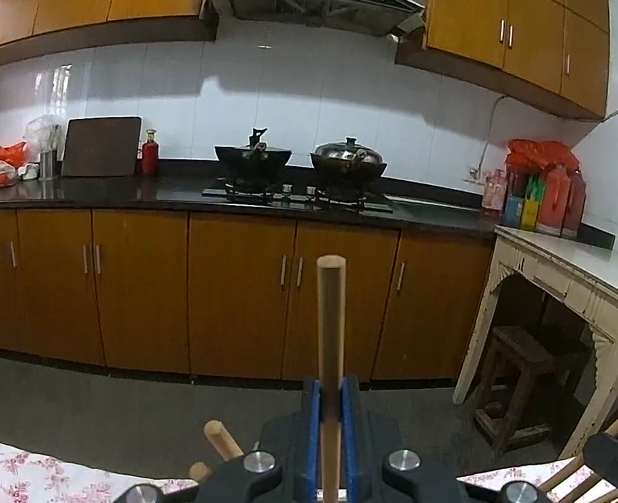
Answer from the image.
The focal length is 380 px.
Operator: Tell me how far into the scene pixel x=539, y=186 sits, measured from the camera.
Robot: 1.72 m
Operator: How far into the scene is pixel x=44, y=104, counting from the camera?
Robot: 1.59 m
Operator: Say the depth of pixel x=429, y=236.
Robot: 1.39 m
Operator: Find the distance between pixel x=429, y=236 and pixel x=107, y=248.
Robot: 1.21 m
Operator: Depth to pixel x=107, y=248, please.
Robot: 1.27 m
